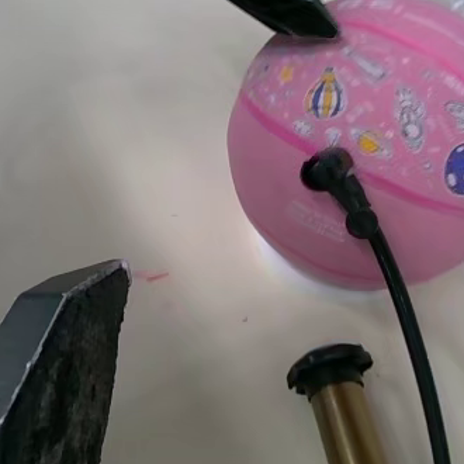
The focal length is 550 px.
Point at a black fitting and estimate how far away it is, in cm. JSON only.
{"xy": [333, 364], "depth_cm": 28.9}
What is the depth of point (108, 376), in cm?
8.8
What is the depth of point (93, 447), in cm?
7.8
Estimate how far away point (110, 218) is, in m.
0.385
